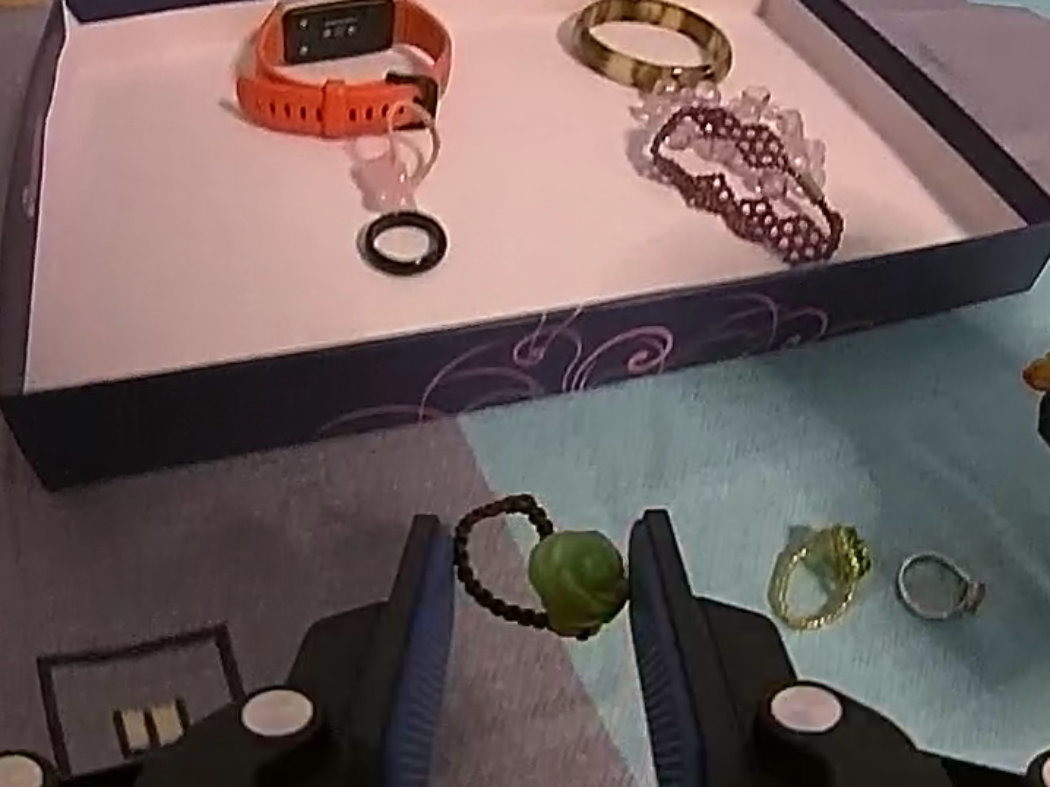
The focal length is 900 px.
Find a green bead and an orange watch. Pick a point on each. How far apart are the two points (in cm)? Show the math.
Green bead: at (573, 566), depth ≈ 12.1 cm
Orange watch: at (363, 18), depth ≈ 29.8 cm
Gap across the image ≈ 15.2 cm
Depth gap = 29.8 - 12.1 = 17.7 cm
Straight-line distance = √(gap across the image² + depth gap²) = √(15.2² + 17.7²) = 23.3 cm
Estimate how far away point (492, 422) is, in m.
0.21
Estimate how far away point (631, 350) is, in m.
0.21
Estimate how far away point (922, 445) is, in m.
0.22
